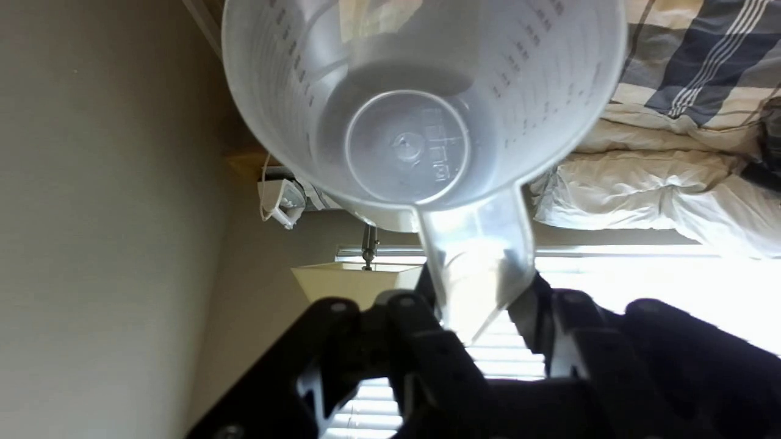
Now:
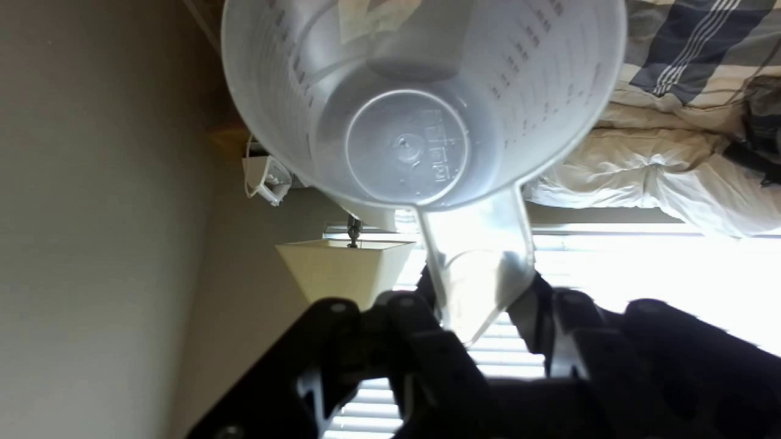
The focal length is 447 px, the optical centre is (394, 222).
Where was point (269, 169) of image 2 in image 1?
[284, 192]
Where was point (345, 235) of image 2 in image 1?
[359, 258]
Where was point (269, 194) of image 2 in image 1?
[283, 217]
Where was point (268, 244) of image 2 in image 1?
[283, 267]
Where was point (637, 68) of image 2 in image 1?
[652, 91]
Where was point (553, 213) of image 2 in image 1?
[567, 235]
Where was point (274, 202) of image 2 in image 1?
[288, 225]
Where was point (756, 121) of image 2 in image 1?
[772, 141]
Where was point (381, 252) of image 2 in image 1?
[397, 275]
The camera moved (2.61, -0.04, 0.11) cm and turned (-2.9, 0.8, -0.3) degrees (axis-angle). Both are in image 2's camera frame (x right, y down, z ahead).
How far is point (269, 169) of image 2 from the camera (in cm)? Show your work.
Same point in image 1: (284, 192)
Lens distortion: small
Corrected for the turn = (284, 192) rotated by (2.9, -0.8, 0.3) degrees = (277, 168)
Disparity in x = 277 - 269 = 8 px, too small to triangulate
Depth ~ 141.8 cm
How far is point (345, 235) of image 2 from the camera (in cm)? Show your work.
Same point in image 1: (359, 258)
Lens distortion: small
Corrected for the turn = (359, 258) rotated by (2.9, -0.8, 0.3) degrees = (353, 235)
Disparity in x = 353 - 345 = 8 px, too small to triangulate
Depth ~ 176.7 cm
